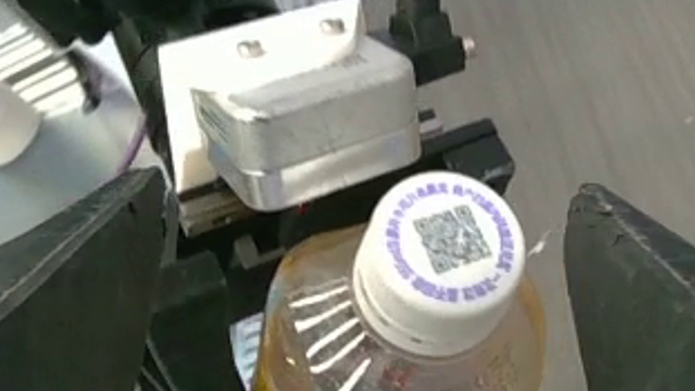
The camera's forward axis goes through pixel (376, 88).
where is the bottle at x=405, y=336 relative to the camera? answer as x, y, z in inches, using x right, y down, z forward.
(0.2, 1.8, 6.5)

